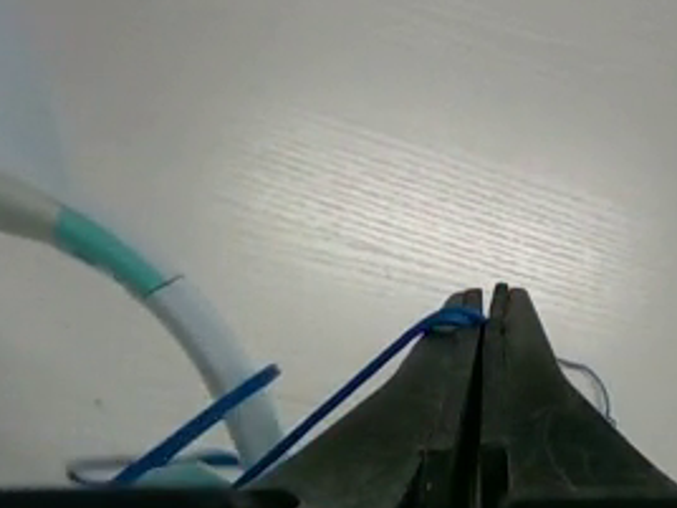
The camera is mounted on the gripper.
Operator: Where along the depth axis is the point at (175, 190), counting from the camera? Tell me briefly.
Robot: The estimated depth of the point at (175, 190) from the camera is 39.4 cm.
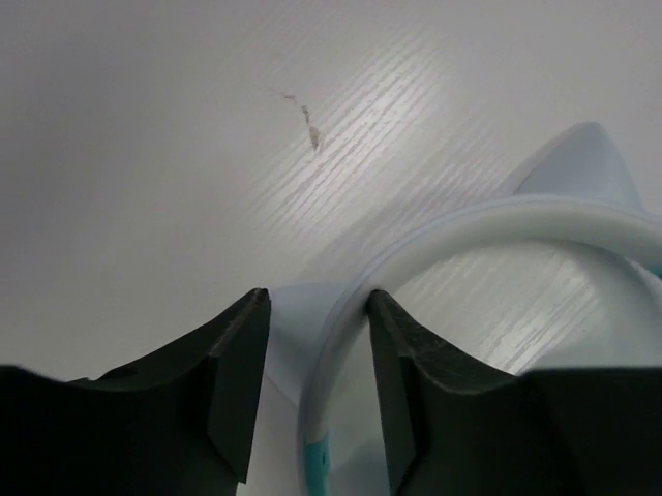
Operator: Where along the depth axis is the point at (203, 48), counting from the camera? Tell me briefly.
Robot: The estimated depth of the point at (203, 48) from the camera is 16.1 cm.
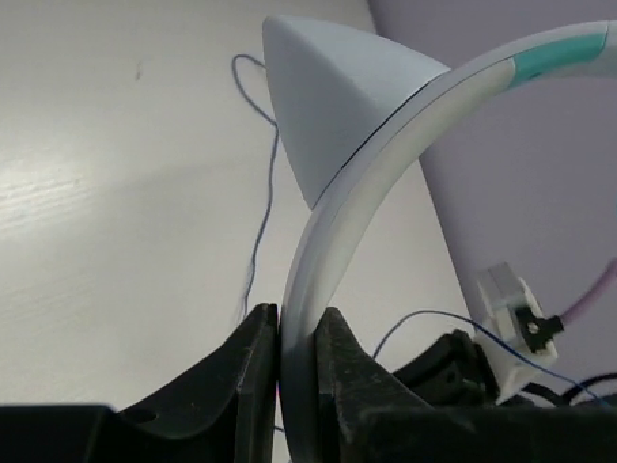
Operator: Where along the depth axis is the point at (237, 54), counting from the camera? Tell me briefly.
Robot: The estimated depth of the point at (237, 54) from the camera is 58.2 cm.
